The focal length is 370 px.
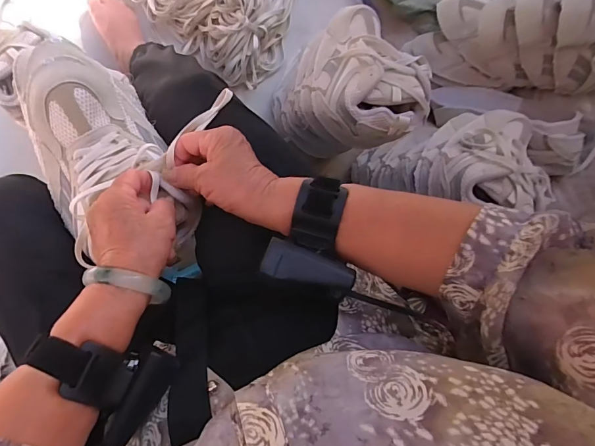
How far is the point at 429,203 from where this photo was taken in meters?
0.277

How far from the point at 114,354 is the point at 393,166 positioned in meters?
0.525

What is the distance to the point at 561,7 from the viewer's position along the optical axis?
59.9cm

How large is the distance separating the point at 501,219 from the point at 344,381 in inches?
5.64

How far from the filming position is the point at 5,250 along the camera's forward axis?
327 millimetres

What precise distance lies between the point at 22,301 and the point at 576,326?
429 millimetres

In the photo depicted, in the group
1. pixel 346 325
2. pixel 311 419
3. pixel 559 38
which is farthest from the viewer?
pixel 559 38

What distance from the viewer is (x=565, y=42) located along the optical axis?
62.1cm

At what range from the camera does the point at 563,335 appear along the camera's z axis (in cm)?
22.3

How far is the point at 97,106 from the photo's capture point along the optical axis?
1.121ft

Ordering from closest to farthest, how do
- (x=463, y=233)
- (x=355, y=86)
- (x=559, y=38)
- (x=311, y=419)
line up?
(x=311, y=419) < (x=463, y=233) < (x=355, y=86) < (x=559, y=38)

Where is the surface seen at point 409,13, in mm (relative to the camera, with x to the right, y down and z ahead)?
(221, -428, 803)

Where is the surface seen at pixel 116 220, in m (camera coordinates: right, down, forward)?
(-0.139, -0.002, 0.269)

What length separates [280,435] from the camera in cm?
18.9

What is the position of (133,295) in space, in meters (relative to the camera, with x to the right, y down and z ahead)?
(-0.120, 0.053, 0.256)

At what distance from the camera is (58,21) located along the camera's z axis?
695 millimetres

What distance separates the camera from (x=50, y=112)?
32.3 cm

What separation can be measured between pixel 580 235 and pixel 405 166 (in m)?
0.356

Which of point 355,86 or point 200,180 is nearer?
point 200,180

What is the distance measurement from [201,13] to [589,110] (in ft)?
2.434

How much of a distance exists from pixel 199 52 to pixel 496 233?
2.206ft

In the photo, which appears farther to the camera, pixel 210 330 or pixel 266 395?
pixel 210 330

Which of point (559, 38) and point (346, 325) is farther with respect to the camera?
point (559, 38)
